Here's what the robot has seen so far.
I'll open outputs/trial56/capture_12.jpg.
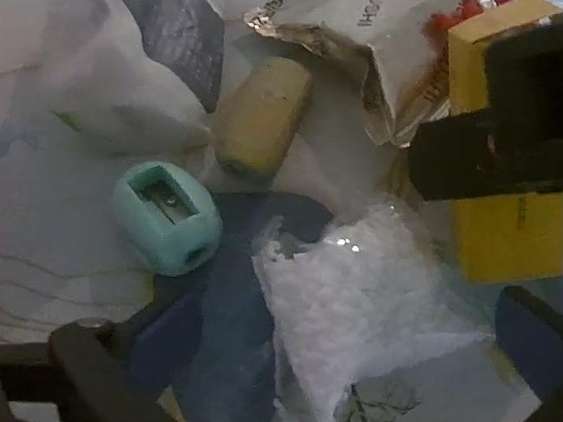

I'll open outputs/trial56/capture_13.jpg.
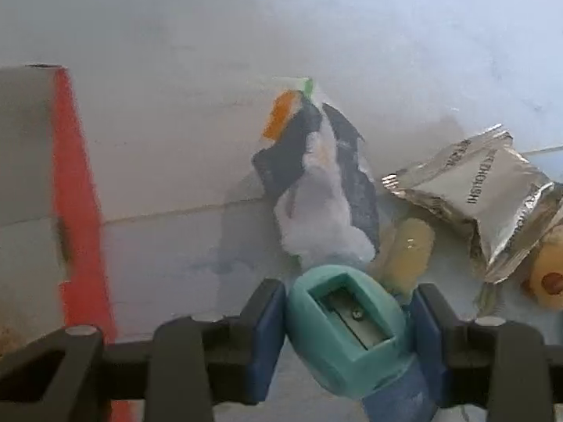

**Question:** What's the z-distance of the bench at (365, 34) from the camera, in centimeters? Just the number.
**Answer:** 47.8

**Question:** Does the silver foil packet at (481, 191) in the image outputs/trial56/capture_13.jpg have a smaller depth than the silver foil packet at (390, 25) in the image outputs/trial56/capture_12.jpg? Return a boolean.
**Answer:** False

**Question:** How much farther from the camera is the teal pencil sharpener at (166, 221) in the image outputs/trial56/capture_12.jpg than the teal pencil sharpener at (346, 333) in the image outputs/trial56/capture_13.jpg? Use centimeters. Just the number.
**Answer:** 2.8

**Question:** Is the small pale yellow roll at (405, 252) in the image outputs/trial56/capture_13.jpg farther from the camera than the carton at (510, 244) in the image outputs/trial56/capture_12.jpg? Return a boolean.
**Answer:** True

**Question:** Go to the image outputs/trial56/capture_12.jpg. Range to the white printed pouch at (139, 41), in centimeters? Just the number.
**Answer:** 16.4

